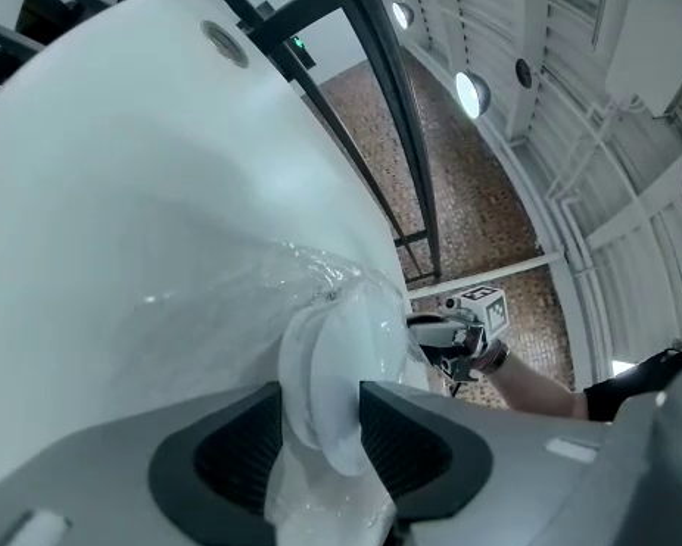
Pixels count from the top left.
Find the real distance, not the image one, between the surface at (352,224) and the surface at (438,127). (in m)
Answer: 4.45 metres
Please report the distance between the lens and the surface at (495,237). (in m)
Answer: 2.81 metres
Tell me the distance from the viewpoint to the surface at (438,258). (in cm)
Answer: 214 centimetres
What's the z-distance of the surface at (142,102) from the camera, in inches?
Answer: 3 inches
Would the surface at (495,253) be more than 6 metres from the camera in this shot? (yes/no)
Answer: no
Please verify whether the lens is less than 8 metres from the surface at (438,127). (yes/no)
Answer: yes
